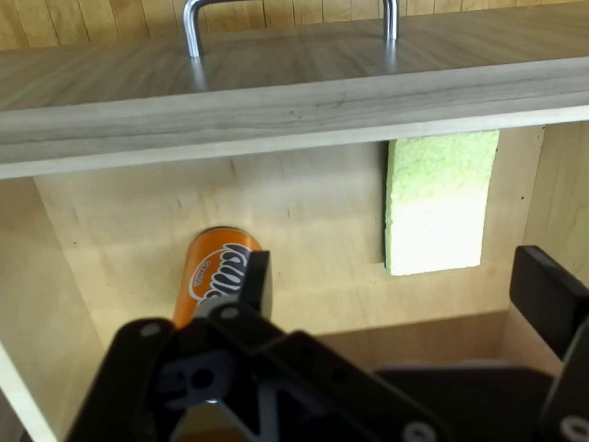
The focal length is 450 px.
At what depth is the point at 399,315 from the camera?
37.6 centimetres

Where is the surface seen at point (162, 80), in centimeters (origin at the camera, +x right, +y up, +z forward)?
(-5.5, 5.8, 18.8)

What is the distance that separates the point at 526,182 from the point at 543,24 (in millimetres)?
119

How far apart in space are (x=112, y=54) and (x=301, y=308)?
0.739 feet

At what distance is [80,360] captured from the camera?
1.074 feet

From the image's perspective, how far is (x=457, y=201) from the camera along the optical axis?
0.301 metres

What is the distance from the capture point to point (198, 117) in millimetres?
171

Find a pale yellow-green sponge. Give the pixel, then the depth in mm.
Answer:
(442, 202), 301 mm

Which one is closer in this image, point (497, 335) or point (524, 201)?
point (524, 201)

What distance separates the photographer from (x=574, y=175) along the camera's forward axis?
0.277 meters

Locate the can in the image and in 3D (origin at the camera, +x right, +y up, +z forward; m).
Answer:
(211, 267), at (-0.051, -0.029, 0.278)

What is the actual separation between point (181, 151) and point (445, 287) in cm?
26.5

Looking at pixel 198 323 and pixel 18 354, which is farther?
pixel 18 354

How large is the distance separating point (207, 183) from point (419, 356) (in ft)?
0.812

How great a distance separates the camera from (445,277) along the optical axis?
36.0 cm

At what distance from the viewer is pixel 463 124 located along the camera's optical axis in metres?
0.182

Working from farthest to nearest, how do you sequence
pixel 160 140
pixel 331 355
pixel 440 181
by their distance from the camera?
pixel 440 181, pixel 160 140, pixel 331 355

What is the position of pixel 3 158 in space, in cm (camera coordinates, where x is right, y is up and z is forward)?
(-11.0, 2.4, 17.3)

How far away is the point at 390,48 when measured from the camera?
209 mm
